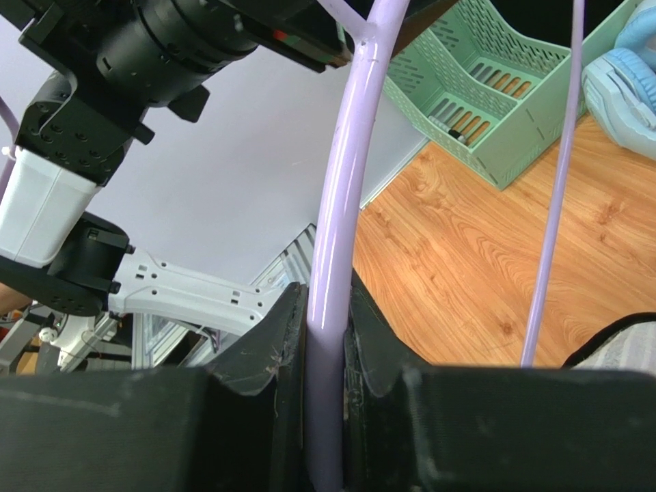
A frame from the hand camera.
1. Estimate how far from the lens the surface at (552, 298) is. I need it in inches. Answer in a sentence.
In camera coordinates, the surface at (552, 298) has a depth of 19.0 in.
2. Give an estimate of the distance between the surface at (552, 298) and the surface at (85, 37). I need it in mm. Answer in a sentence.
The straight-line distance between the surface at (552, 298) and the surface at (85, 37) is 483 mm.
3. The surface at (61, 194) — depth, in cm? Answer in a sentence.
The distance between the lens and the surface at (61, 194) is 32.8 cm.
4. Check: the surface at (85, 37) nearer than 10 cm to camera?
no
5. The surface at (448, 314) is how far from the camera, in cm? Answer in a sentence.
The estimated depth of the surface at (448, 314) from the camera is 56.2 cm.
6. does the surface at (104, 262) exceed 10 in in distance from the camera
yes
